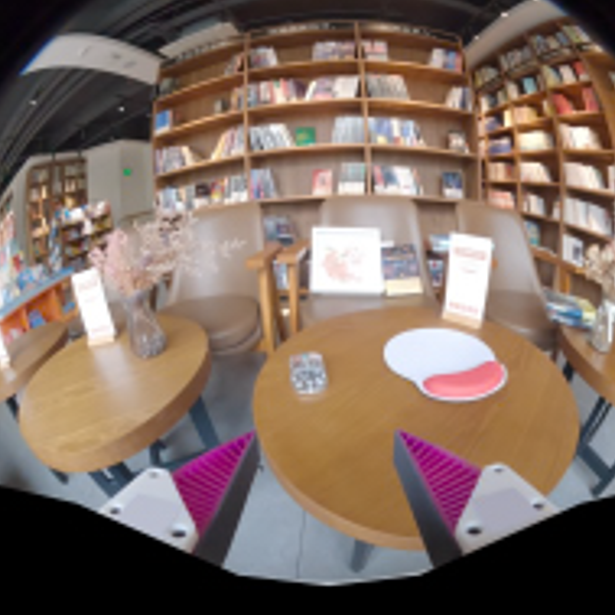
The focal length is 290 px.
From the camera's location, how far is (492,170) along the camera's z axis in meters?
2.946

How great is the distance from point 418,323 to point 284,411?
407 mm

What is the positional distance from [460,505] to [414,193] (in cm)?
219.5

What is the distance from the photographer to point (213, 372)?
4.979 ft

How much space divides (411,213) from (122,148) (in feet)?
22.087

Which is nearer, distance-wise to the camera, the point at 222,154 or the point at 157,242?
the point at 157,242

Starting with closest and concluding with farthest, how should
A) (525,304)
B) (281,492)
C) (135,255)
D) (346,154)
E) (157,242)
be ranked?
(135,255)
(157,242)
(281,492)
(525,304)
(346,154)

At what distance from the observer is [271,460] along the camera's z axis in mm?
331

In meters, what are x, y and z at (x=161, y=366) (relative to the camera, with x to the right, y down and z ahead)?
(-0.319, 0.120, 0.549)

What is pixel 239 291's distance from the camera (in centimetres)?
129.3

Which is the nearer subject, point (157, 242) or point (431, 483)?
point (431, 483)

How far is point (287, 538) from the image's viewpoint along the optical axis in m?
0.618

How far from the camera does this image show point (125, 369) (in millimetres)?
541

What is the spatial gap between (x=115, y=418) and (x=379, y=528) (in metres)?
0.455

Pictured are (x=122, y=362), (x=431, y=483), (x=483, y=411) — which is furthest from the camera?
(x=122, y=362)

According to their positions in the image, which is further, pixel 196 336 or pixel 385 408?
pixel 196 336

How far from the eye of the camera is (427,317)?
0.683m

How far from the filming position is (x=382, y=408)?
40.4cm

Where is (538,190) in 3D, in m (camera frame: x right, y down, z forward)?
(2.603, -1.435, 2.225)

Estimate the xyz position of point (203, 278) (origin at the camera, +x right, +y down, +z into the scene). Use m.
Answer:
(-0.498, -0.145, 1.296)

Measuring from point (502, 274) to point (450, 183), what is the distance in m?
1.173

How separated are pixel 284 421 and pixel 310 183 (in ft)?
7.153

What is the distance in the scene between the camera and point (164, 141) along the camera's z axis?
77.56 inches
